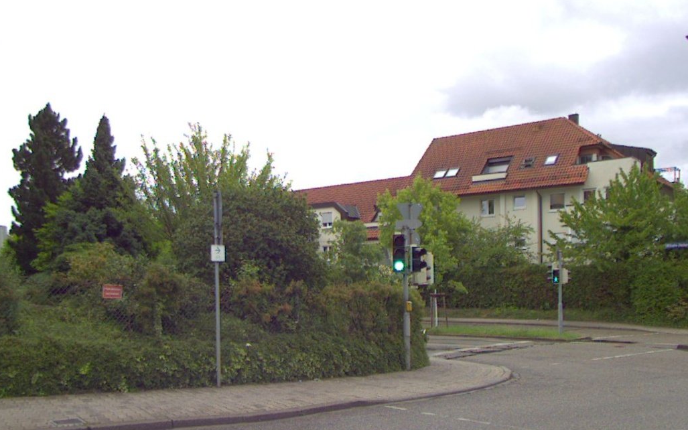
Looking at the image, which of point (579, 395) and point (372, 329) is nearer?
point (579, 395)

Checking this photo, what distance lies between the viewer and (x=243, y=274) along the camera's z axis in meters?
11.4

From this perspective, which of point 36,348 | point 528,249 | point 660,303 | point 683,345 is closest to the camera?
point 36,348

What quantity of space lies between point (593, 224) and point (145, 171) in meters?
32.2

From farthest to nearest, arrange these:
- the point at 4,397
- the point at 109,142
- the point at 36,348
the point at 109,142
the point at 36,348
the point at 4,397

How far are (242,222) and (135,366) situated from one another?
4239mm

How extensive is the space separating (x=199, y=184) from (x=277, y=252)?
3.76m

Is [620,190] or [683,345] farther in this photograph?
[620,190]

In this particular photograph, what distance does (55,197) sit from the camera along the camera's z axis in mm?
20812

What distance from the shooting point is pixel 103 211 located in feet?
61.9

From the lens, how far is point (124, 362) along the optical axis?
9.32 meters

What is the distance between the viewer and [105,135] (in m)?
19.9

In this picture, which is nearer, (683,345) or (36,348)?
(36,348)

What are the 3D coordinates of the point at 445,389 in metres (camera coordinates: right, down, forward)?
(1.75, 2.93, 11.58)

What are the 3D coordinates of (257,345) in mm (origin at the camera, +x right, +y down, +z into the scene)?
(-1511, 2176, 11227)

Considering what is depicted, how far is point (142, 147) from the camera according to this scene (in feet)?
53.5

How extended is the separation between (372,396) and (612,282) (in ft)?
105

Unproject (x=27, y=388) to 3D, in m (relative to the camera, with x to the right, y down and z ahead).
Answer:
(-4.34, 2.27, 8.43)

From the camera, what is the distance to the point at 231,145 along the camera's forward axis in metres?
18.6

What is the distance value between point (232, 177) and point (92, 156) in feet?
19.6

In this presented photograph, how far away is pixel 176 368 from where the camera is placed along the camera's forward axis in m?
9.91

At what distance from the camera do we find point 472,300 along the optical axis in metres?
44.9

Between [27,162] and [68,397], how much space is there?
50.7 feet
